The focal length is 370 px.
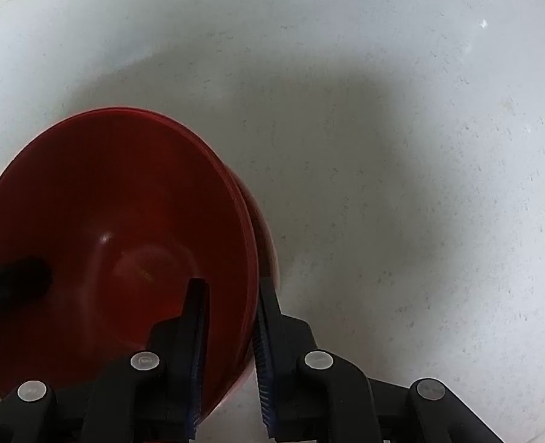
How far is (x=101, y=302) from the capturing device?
14.7 cm

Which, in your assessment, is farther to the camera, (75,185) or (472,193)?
(472,193)

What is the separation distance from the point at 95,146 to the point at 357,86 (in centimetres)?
16.6

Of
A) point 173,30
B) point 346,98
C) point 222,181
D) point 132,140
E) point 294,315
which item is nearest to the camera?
point 222,181

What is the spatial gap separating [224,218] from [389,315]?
0.375 ft

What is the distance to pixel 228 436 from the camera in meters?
0.17

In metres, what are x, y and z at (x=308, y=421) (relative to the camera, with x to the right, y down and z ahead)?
(0.008, 0.041, 0.068)

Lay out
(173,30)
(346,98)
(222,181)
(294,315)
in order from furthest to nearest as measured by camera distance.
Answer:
(173,30)
(346,98)
(294,315)
(222,181)

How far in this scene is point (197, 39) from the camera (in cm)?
24.4

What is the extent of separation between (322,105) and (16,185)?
0.578 feet

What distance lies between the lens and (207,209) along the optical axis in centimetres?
12.9

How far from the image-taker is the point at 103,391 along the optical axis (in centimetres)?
6.3

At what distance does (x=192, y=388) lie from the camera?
73 millimetres

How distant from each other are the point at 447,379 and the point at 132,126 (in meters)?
0.20

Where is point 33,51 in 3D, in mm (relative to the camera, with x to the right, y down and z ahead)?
(-215, -153, 262)

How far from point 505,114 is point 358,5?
135mm

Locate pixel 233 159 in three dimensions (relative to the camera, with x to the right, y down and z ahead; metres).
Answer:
(-0.023, -0.037, 0.217)

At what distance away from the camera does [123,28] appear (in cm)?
25.6

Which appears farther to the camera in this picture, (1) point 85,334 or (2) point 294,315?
(2) point 294,315

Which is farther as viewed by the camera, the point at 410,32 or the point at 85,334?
the point at 410,32

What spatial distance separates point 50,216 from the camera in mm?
135

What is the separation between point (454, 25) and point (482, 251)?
0.17 metres

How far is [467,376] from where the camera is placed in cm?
17.4
